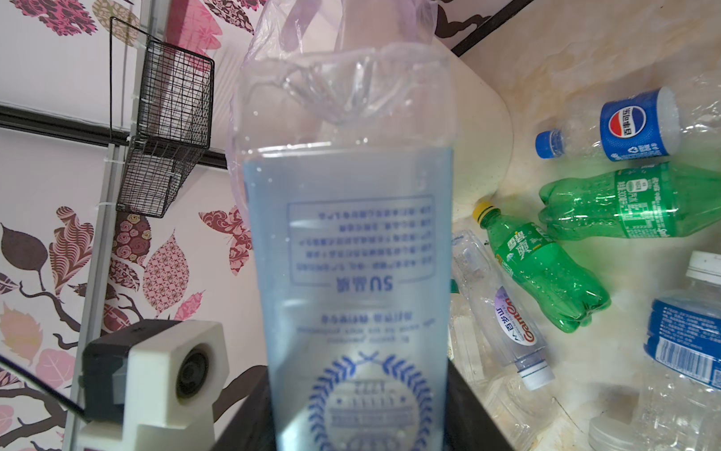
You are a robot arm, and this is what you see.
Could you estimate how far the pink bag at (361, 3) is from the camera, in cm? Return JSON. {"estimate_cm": 21.2}
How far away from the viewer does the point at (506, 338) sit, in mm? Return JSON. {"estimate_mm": 349}
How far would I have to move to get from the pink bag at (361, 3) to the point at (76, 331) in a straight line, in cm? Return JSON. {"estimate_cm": 74.3}
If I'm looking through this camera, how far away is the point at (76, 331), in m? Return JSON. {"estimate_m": 0.587}
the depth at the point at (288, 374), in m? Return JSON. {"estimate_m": 0.070}
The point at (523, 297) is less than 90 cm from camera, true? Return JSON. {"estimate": true}
